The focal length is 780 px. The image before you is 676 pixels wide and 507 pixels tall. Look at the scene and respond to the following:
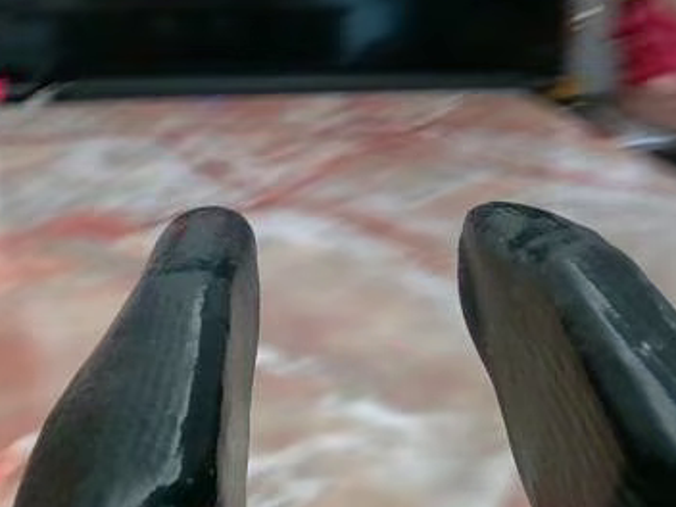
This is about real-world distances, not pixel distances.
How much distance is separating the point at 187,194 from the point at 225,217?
0.421 m

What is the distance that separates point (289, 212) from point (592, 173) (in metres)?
0.222

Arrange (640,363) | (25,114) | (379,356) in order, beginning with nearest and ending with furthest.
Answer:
(640,363), (379,356), (25,114)

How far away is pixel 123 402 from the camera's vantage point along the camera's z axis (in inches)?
2.40

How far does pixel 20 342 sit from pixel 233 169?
254 millimetres

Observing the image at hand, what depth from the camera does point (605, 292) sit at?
73mm

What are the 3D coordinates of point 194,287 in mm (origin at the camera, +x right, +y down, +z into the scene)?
(-13, 3, 72)

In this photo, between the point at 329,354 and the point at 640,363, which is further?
the point at 329,354

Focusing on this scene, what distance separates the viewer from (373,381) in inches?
12.18

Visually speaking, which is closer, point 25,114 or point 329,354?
point 329,354

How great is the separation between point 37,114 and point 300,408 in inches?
25.04

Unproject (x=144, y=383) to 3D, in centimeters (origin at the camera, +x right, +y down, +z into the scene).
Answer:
(-1.5, 1.0, 6.2)

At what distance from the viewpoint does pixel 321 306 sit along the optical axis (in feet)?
1.205

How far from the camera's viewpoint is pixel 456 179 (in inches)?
21.15

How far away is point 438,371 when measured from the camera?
317 millimetres

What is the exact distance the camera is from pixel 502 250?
3.51 inches

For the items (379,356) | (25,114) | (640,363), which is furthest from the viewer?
(25,114)

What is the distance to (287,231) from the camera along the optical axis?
449mm

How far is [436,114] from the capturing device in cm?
76.3

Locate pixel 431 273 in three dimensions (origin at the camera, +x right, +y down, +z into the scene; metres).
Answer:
(0.048, 0.010, 0.401)

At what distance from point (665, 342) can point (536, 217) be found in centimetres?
2.9

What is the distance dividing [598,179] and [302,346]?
29.8 cm
